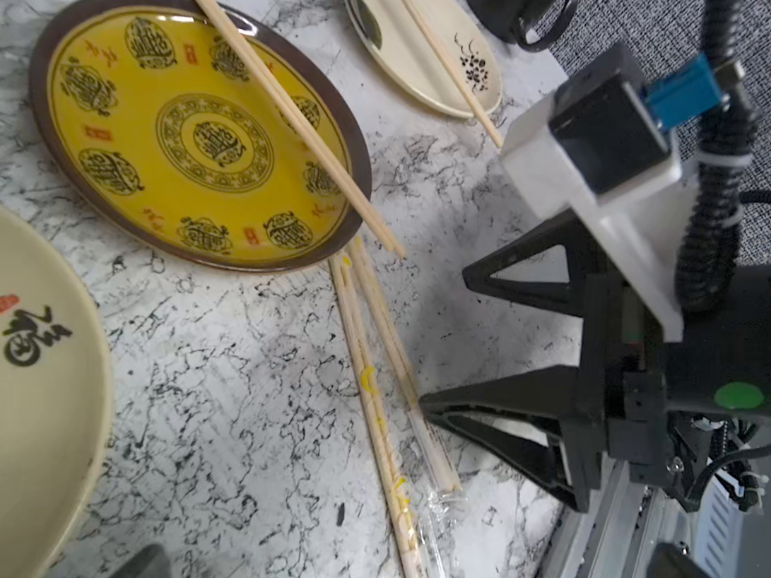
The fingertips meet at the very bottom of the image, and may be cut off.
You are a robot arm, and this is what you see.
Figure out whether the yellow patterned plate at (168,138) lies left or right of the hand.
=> I'm going with left.
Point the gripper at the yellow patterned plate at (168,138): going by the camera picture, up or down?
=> Up.
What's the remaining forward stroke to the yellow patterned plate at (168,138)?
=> Around 15.8 centimeters to go.
